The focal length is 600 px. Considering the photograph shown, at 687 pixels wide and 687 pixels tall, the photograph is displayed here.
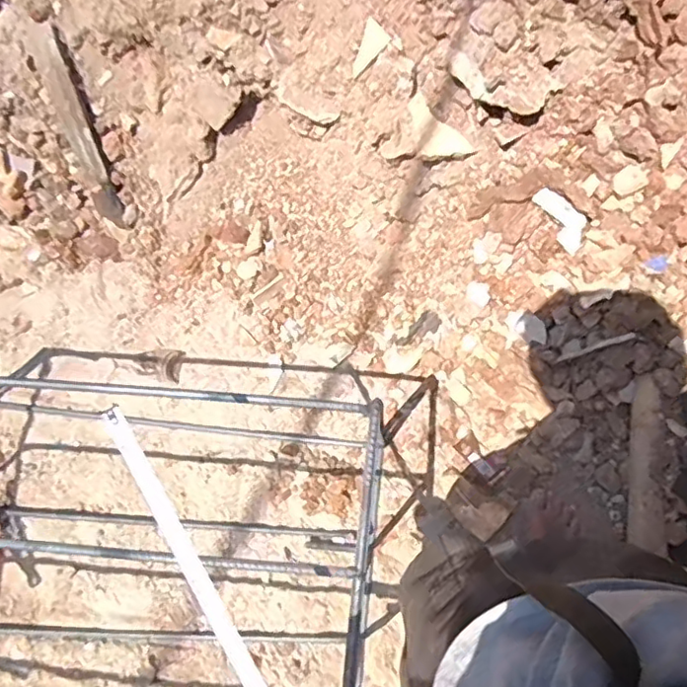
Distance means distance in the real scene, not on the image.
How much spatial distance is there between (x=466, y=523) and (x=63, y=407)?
83.3 centimetres

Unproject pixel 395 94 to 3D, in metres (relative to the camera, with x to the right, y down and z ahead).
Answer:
(0.086, -0.412, 0.998)

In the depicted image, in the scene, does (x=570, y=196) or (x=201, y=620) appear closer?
(x=570, y=196)

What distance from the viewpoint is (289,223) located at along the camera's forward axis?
47.65 inches

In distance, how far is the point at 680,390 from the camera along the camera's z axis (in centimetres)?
104.7

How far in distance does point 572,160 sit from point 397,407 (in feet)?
1.80

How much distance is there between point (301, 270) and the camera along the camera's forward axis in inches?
49.09

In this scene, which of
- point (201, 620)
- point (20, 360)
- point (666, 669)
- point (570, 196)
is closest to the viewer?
point (666, 669)

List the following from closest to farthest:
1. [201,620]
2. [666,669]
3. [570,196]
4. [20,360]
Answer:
[666,669]
[570,196]
[201,620]
[20,360]

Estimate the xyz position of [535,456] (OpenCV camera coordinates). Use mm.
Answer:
(370, 218, 1164)

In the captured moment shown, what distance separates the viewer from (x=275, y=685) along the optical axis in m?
1.11

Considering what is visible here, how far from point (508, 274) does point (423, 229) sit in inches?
7.19

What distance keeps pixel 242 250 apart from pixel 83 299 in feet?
1.19

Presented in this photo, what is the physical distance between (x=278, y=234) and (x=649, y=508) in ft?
2.78

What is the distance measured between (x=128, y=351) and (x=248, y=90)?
1.888 feet

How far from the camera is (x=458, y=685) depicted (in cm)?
43.8

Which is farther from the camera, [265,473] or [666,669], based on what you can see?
[265,473]

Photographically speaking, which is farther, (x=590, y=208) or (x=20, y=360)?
(x=20, y=360)

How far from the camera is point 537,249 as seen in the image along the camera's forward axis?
3.505ft

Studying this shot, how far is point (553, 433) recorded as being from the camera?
1.15m

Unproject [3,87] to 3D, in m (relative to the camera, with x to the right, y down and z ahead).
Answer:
(-0.688, -0.518, 1.221)

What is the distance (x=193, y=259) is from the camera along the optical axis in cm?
127.8

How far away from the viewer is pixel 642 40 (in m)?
0.93
